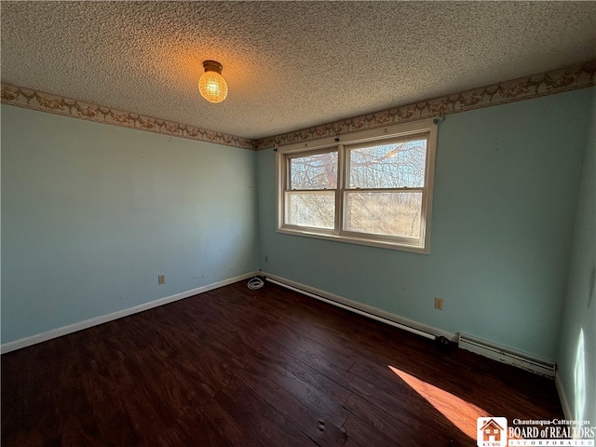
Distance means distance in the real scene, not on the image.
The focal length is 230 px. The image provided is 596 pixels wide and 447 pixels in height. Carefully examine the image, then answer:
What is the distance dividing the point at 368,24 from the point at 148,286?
3351mm

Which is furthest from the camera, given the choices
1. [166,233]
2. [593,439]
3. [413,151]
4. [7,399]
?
[166,233]

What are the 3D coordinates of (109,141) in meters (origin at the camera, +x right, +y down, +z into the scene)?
(-2.05, -0.90, 2.46)

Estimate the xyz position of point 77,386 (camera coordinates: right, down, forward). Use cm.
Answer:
(-163, 120, 167)

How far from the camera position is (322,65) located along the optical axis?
1.61 meters

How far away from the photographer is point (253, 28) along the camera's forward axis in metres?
1.25

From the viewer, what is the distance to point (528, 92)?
174 centimetres

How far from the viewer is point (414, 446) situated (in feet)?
4.14

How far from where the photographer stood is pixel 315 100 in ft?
7.23

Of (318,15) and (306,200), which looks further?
(306,200)

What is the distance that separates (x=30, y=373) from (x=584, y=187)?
14.1 ft

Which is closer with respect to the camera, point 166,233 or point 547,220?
point 547,220

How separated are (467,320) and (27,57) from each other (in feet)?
13.2

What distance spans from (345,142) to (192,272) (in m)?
2.75

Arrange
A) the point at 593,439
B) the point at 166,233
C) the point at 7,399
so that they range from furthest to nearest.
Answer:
the point at 166,233 → the point at 7,399 → the point at 593,439

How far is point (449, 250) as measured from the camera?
85.5 inches

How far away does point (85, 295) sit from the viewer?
240 cm

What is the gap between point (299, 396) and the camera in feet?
5.23

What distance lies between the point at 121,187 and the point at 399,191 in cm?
314

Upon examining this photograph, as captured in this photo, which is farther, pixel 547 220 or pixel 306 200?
pixel 306 200

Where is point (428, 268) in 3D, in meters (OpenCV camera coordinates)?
(1.33, 0.46, 2.29)

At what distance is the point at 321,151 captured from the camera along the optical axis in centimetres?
319

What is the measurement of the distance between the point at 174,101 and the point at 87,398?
99.7 inches
